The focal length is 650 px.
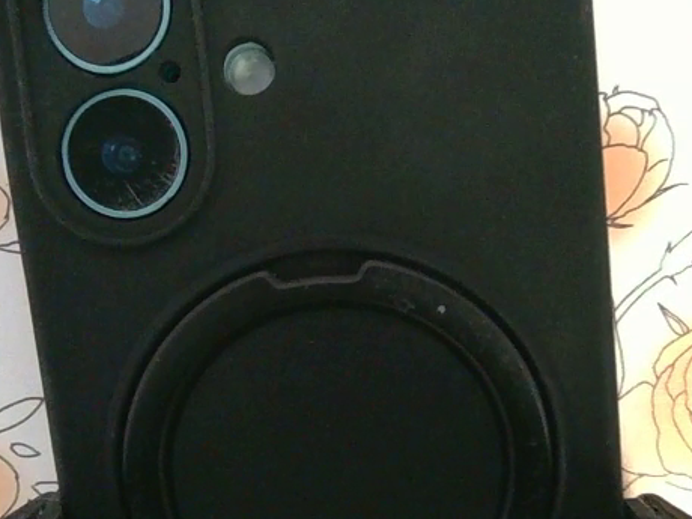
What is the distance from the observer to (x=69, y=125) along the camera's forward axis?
0.079m

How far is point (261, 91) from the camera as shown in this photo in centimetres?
8.0

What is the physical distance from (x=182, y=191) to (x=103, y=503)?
40 mm

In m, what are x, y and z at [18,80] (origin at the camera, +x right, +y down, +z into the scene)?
(-0.040, -0.022, 0.079)

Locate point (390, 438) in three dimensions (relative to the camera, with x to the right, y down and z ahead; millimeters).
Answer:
(5, 22, 80)

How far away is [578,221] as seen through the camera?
8.1 centimetres

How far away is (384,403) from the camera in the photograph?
3.14 inches

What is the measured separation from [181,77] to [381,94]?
0.079 ft

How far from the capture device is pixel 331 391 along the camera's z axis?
0.080m

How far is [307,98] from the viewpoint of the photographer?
8.0cm

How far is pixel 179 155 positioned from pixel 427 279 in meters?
0.034

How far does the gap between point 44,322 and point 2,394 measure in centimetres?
2.3

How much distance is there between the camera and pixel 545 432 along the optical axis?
8.1 centimetres

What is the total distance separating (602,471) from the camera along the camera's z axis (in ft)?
0.269

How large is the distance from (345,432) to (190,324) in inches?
0.91

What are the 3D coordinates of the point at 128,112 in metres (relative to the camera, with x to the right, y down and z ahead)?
(-0.026, -0.018, 0.079)

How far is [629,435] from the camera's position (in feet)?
0.312
